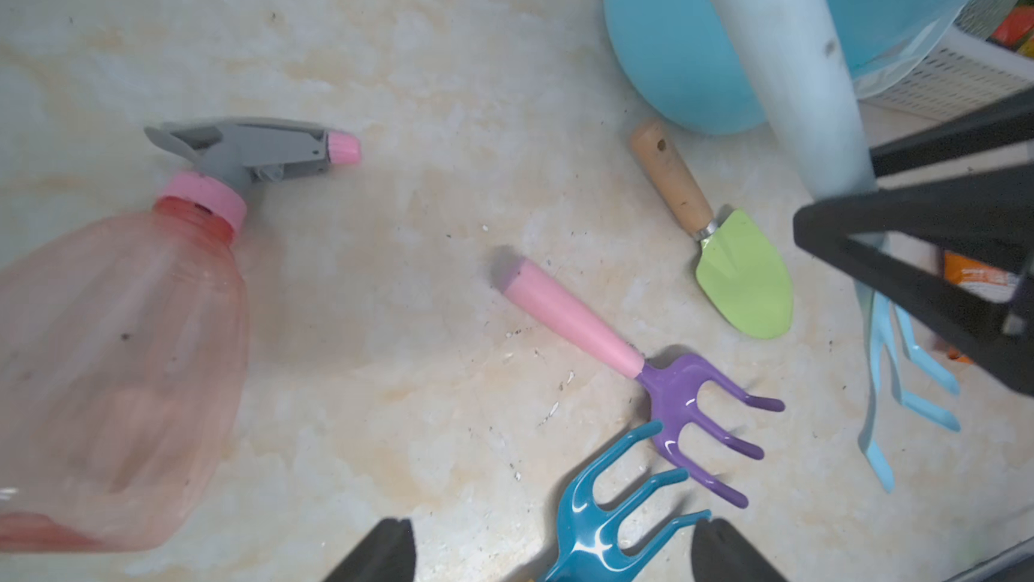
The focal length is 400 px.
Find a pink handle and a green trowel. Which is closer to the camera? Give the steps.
Pink handle: at (529, 288), depth ≈ 23.0 cm
Green trowel: at (741, 271), depth ≈ 30.4 cm
Compare the depths: 23.0 < 30.4
Closer to the camera: pink handle
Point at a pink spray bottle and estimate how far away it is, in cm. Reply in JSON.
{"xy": [102, 336], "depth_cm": 13.4}
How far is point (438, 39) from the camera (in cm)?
25.1
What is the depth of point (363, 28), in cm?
23.7
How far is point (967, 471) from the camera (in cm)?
37.7
